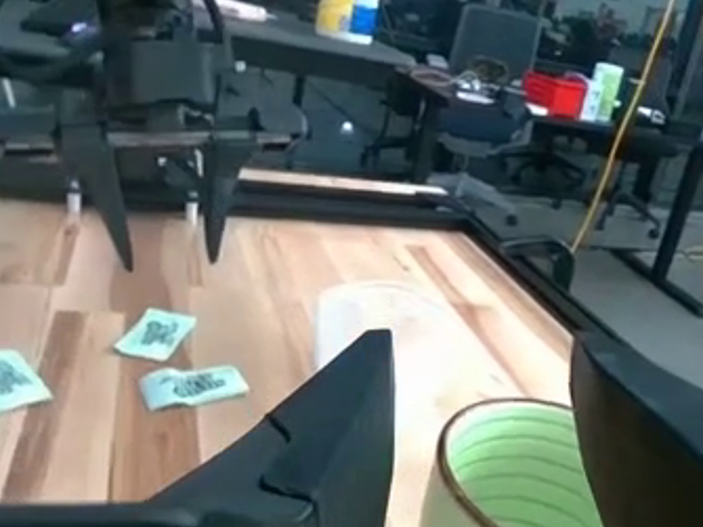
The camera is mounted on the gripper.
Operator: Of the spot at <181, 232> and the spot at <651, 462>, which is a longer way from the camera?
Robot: The spot at <181, 232>.
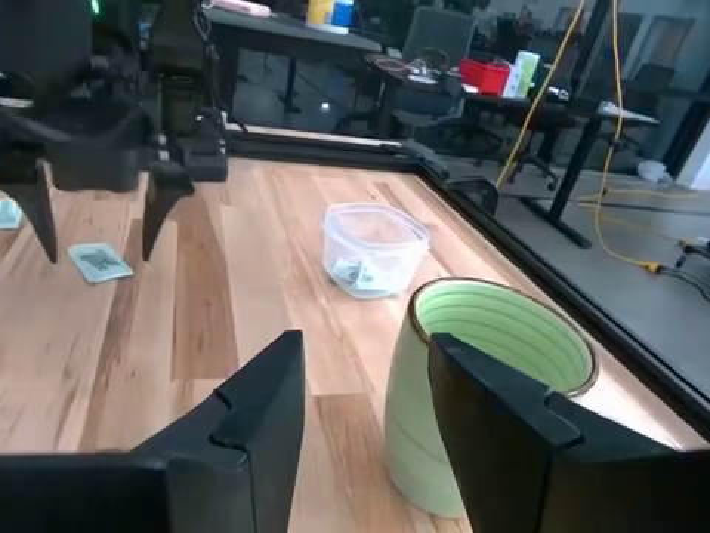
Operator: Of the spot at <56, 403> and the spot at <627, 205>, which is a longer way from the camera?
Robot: The spot at <627, 205>.
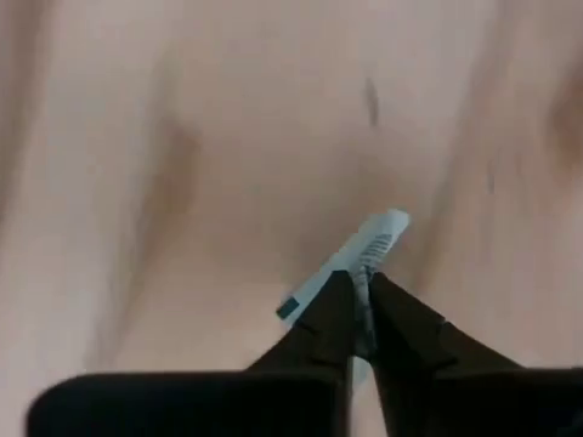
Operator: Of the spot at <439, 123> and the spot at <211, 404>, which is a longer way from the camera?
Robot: The spot at <439, 123>.
